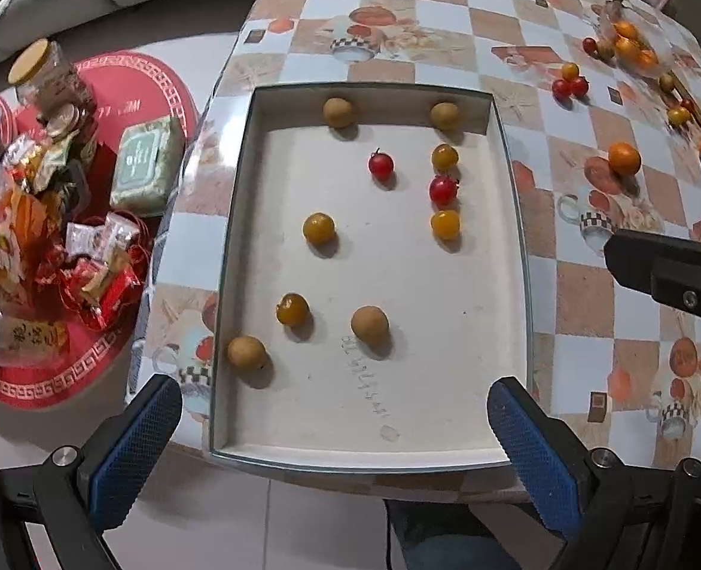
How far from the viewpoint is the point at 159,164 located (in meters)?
0.448

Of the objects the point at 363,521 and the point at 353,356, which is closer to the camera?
the point at 353,356

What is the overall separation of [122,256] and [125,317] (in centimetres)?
9.0

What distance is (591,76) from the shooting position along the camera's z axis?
1.045 ft

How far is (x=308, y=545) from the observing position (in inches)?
27.91

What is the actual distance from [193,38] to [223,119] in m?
1.093

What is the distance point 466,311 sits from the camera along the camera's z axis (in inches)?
10.24

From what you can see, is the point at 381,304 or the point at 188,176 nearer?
the point at 381,304

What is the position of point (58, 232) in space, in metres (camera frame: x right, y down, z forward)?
(-0.439, -0.076, 0.424)

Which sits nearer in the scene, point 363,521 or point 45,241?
point 45,241

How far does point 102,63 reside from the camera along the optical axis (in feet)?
1.903

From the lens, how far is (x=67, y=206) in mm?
430

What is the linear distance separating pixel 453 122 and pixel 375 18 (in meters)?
0.177

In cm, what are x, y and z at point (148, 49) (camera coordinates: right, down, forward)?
(-74.1, -87.3, 101.1)

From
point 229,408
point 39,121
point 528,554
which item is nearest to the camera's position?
point 229,408

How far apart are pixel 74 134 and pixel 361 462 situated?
0.601 meters

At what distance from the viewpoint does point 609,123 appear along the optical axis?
0.999 feet

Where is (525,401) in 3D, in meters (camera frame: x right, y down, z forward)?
(0.051, 0.034, 0.095)

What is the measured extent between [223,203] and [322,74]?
16.1 cm

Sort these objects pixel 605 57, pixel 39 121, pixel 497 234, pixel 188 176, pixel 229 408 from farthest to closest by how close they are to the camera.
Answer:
pixel 39 121
pixel 605 57
pixel 188 176
pixel 497 234
pixel 229 408

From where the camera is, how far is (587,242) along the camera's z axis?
278mm

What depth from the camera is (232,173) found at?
0.965 ft

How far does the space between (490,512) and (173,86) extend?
115.2 cm
